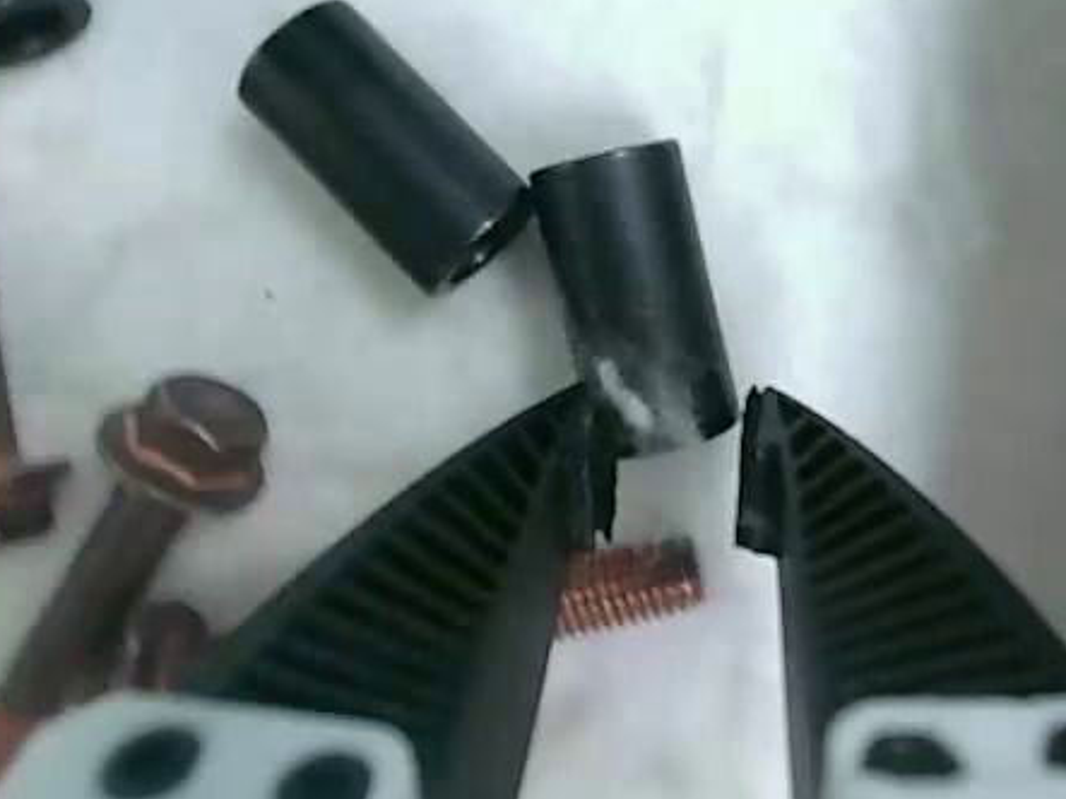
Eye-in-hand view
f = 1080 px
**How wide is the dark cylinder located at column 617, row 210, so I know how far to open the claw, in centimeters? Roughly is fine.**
approx. 2cm

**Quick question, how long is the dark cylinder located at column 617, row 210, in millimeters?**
approx. 40mm

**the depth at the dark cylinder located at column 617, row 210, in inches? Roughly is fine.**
approx. 6in

